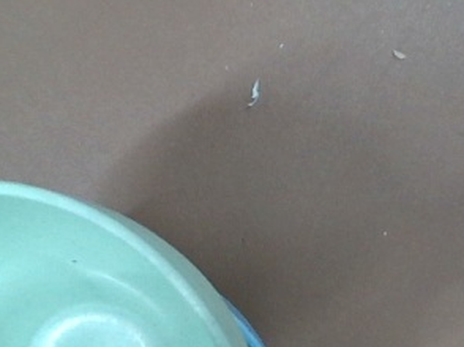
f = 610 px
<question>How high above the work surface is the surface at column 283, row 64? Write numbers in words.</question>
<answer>zero centimetres</answer>
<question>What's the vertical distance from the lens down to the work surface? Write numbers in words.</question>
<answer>twenty-five centimetres</answer>
